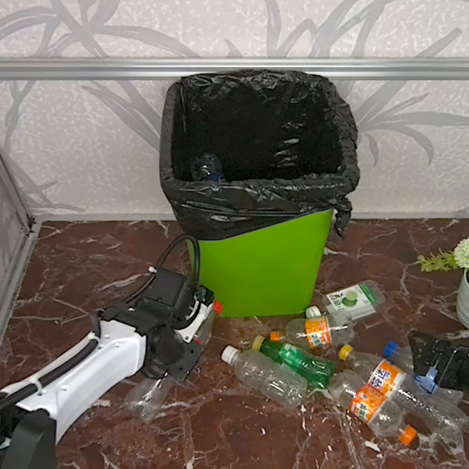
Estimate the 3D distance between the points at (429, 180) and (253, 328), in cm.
56.1
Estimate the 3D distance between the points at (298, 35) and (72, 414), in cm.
76.9
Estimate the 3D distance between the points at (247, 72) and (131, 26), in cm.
22.7
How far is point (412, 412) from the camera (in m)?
0.91
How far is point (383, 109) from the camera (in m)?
1.07
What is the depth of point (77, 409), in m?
0.53
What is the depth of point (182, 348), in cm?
81.7
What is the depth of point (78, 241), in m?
1.20
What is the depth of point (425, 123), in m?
1.09
